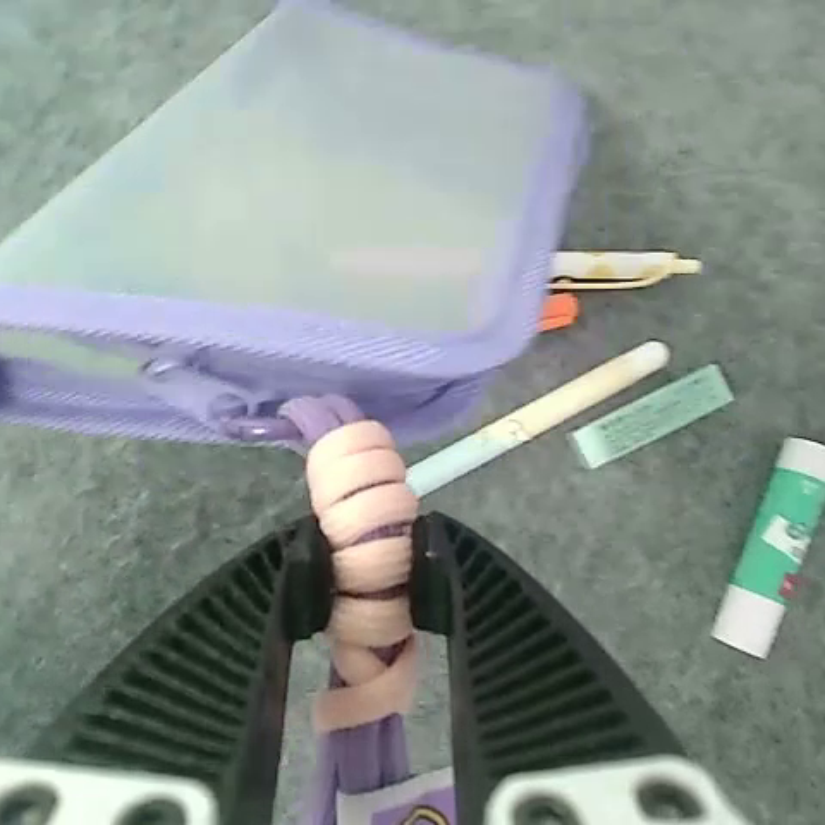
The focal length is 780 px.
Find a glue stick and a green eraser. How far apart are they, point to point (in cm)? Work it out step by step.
Glue stick: pixel (774, 542), depth ≈ 29.0 cm
Green eraser: pixel (650, 416), depth ≈ 30.6 cm
Offset across the image ≈ 6.1 cm
Depth offset = 30.6 − 29.0 = 1.6 cm
Distance = √(offset across the image² + depth offset²) = √(6.1² + 1.6²) = 6.3 cm
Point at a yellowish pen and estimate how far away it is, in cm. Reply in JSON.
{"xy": [619, 265], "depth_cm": 30.8}
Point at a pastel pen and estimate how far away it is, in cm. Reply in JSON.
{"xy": [550, 413], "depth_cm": 30.7}
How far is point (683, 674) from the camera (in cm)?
29.8
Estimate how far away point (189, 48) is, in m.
0.328
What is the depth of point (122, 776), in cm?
7.6
